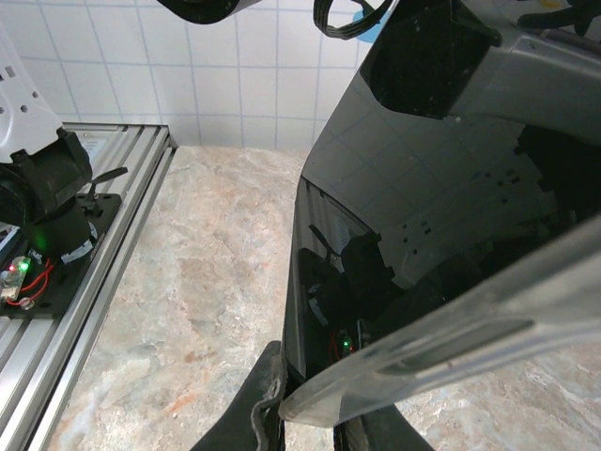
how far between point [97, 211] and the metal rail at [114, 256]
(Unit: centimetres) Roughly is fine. 8 cm or so.
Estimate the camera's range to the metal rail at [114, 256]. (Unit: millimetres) It's roughly 450 mm from the lens.
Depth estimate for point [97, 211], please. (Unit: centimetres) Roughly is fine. Close to 49 cm.
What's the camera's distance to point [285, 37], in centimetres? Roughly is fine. Estimated at 58 cm.
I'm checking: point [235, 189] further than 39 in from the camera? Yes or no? No.
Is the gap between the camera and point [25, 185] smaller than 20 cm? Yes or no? No.
